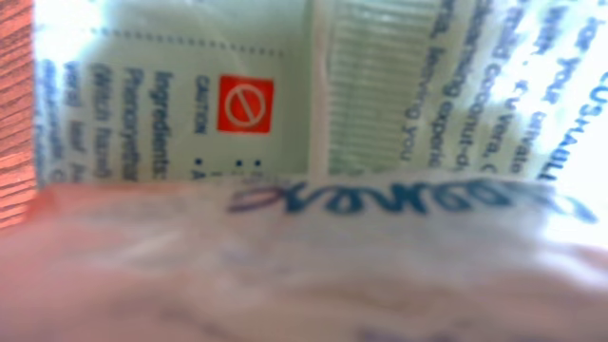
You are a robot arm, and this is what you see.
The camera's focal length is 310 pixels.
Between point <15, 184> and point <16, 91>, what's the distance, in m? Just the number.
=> 0.056
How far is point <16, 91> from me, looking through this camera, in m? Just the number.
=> 0.182
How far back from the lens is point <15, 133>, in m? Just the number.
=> 0.183
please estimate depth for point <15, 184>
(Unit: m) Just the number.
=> 0.183
